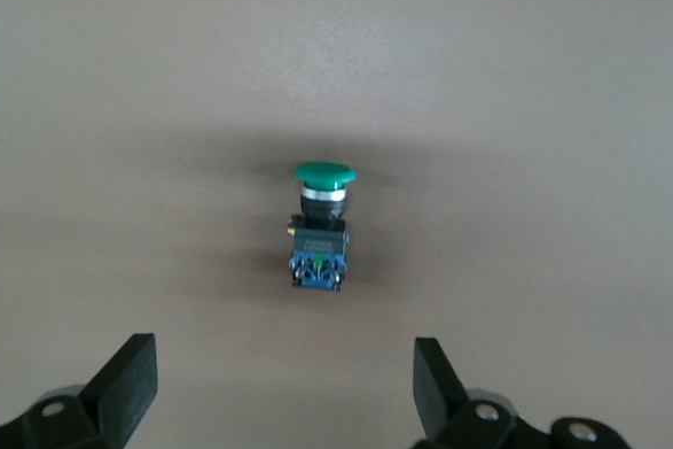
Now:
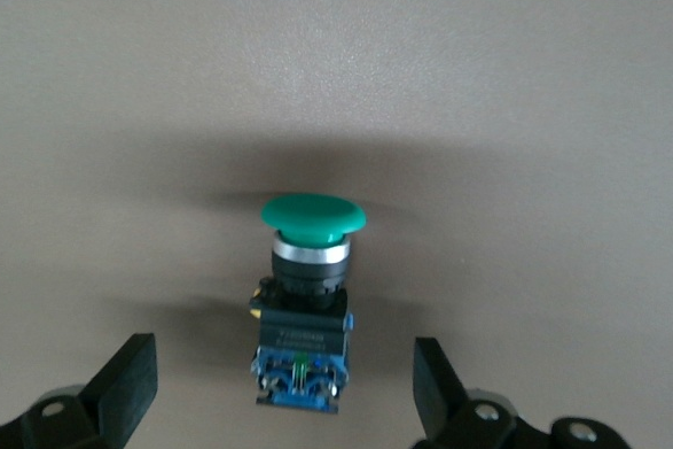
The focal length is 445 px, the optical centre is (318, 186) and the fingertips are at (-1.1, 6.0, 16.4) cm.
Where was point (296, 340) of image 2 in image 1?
[316, 246]
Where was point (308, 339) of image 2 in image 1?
[323, 245]
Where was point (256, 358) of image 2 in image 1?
[292, 258]
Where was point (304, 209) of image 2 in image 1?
[320, 169]
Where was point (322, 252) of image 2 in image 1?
[331, 193]
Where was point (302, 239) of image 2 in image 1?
[318, 186]
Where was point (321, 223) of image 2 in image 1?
[330, 176]
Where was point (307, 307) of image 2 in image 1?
[322, 226]
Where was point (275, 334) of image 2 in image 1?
[303, 243]
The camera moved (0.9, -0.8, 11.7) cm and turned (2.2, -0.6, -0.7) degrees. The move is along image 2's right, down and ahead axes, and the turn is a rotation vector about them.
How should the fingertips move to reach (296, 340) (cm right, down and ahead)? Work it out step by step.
In image 1: (316, 246)
Lens distortion: small
With the camera's turn undone = (316, 246) rotated by (-2.2, 0.6, 0.7) degrees = (320, 263)
Shift in y = 263 - 340 = -77 px
Pixels from centre = 263 - 186 = 77 px
Depth = (focal length * move down - pixels from centre * move ahead) / shift = (445 * (-0.8) - 77 * 11.7) / (-77) = (-356 - 900.9) / (-77) = -1256.9 / (-77) = 16.3 cm
Right of the camera = (x - centre x) * depth / focal length = (296 - 318) * 16.3 / 445 = -0.8 cm
Down from the camera = (y - centre y) * depth / focal length = (340 - 186) * 16.3 / 445 = 5.6 cm
Offset = (right, down, depth) - fingertips = (-0.8, 5.6, 16.3) - (-1.1, 6.0, 16.4) = (0.3, -0.4, -0.1) cm
Between the fingers? yes
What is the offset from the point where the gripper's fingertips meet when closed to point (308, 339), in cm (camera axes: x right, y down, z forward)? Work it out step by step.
In image 1: (323, 245)
Lens distortion: small
With the camera's turn undone = (323, 245) rotated by (-2.2, 0.6, 0.7) degrees = (327, 263)
Shift in y = 263 - 339 = -76 px
Pixels from centre = 263 - 186 = 77 px
Depth = (focal length * move down - pixels from centre * move ahead) / shift = (445 * (-0.8) - 77 * 11.7) / (-76) = (-356 - 900.9) / (-76) = -1256.9 / (-76) = 16.5 cm
Right of the camera = (x - centre x) * depth / focal length = (308 - 318) * 16.5 / 445 = -0.4 cm
Down from the camera = (y - centre y) * depth / focal length = (339 - 186) * 16.5 / 445 = 5.7 cm
Offset = (right, down, depth) - fingertips = (-0.4, 5.7, 16.5) - (-1.1, 6.0, 16.4) = (0.7, -0.3, 0.1) cm
Between the fingers? yes
